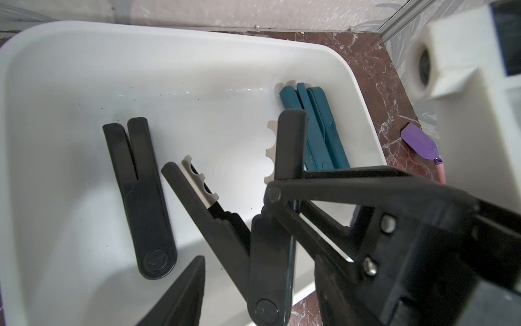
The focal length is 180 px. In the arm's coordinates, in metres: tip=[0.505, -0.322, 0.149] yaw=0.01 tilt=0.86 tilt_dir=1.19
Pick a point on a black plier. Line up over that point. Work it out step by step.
Black plier: at (270, 254)
Where the gripper would land: (248, 259)
Gap right in the picture ≈ 0.011 m
Gap up in the picture ≈ 0.003 m
Picture right, in the arm's axes = (cos(yaw), sin(yaw)) = (cos(0.01), sin(0.01)) = (1.000, 0.010)
Picture up, in the arm's axes = (-sin(yaw), cos(yaw)) = (-0.010, 1.000)
Move = gap right × picture right + gap up × picture up = 0.011 × (1.000, 0.010) + 0.003 × (-0.010, 1.000) = (0.011, 0.003) m
New position = tip + move = (0.505, -0.322) + (0.011, 0.003) = (0.516, -0.319) m
Distance to move = √(0.011² + 0.003²) = 0.011 m
Lined up before moving (within 0.02 m)? 0.011 < 0.02, so yes
